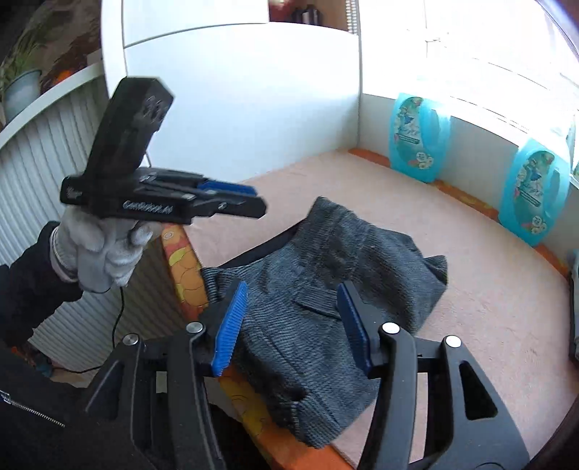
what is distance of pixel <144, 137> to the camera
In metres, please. 0.121 m
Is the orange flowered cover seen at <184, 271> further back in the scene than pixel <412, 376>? yep
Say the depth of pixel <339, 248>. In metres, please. 0.257 m
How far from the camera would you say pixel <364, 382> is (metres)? 0.153 m
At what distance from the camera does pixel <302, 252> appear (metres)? 0.270 m
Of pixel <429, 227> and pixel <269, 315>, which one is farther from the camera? pixel <429, 227>
